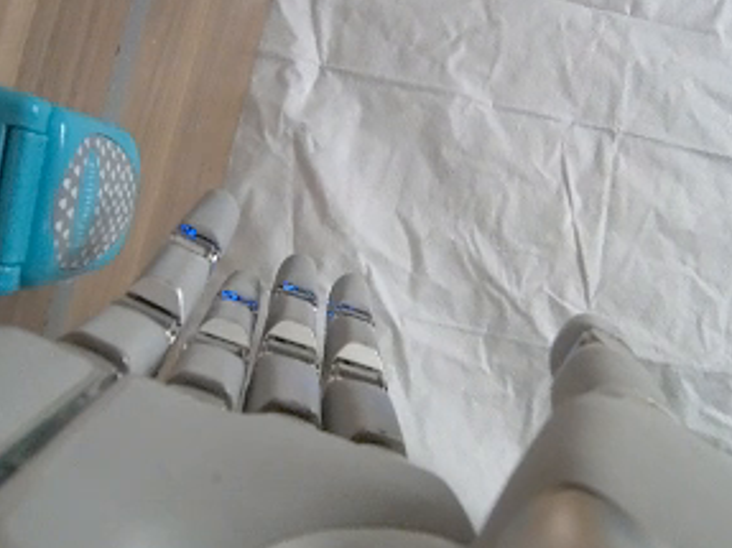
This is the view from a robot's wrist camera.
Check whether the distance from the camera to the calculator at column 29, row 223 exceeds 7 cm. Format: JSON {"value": true}
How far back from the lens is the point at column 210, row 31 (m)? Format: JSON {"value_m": 0.368}
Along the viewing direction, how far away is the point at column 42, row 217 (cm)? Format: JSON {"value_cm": 15.4}
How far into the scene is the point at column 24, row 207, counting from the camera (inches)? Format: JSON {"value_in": 5.9}
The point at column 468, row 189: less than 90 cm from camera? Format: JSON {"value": true}
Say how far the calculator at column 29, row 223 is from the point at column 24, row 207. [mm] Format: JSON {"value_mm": 4}
